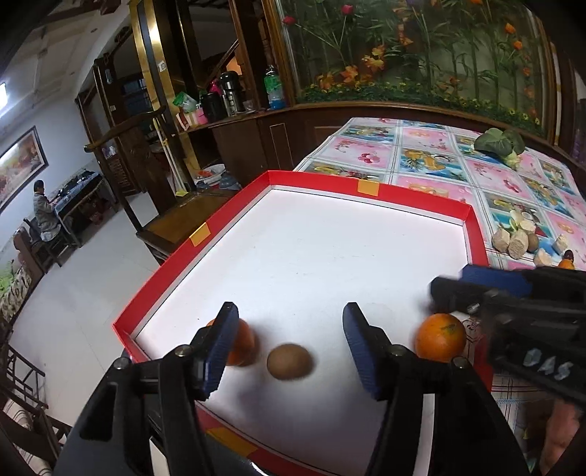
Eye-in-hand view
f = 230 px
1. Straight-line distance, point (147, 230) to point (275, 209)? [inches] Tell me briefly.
The distance separating point (147, 230) and point (275, 209) is roughly 35.6 inches.
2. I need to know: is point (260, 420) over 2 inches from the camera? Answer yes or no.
yes
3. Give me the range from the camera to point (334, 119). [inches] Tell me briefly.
The distance from the camera to point (334, 119) is 47.5 inches.
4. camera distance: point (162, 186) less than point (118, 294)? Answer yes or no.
yes
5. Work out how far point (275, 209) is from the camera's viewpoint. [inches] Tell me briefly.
The picture puts point (275, 209) at a depth of 10.4 inches.
